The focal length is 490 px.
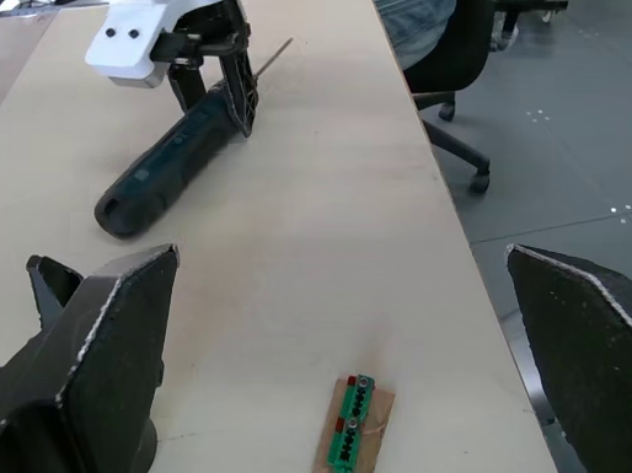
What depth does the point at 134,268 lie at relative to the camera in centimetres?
8.0

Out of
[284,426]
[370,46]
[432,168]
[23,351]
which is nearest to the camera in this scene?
[23,351]

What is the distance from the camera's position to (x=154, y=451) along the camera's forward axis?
23.7cm

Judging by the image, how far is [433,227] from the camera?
1.046 feet

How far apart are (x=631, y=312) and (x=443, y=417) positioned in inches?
7.30

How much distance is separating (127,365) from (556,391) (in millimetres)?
72

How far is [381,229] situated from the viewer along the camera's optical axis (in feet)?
1.061

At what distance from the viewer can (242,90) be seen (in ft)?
1.234

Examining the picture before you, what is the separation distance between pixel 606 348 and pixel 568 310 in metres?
0.010

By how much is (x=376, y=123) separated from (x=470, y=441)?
25.3 centimetres

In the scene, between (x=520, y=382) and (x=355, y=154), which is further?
(x=355, y=154)

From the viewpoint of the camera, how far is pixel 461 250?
30.5 centimetres

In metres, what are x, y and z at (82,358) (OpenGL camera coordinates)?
(-0.030, -0.016, -0.062)

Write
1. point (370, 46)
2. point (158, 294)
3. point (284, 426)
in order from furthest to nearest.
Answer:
point (370, 46) → point (284, 426) → point (158, 294)

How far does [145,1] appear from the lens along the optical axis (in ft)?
1.019

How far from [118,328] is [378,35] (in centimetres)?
48.7

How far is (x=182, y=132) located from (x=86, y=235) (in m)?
0.102

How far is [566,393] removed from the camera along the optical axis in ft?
0.272

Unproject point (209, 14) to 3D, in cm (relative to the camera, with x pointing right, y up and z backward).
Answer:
(-7.3, 15.2, -32.7)

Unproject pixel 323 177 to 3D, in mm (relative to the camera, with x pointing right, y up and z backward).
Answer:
(5, 44, -359)

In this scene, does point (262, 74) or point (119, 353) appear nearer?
point (119, 353)

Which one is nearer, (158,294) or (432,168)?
(158,294)

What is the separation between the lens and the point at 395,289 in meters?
0.290
